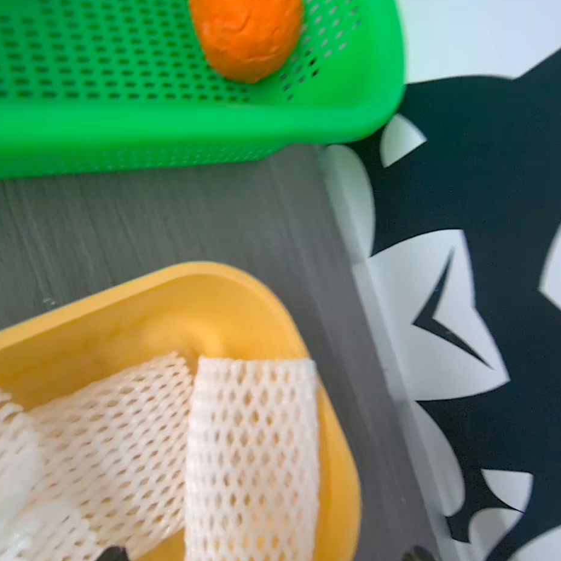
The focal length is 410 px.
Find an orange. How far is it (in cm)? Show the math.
Location: (243, 1)
Endpoints: (194, 25), (301, 25)
Size in the image = 301 - 194 = 107 px
Physical size ≈ 6.5 cm
Distance = focal length × physical size / size in the image = 410 × 6.5 / 107 = 24.9 cm
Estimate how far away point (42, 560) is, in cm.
14.3
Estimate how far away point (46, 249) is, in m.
0.220
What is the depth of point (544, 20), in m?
0.221
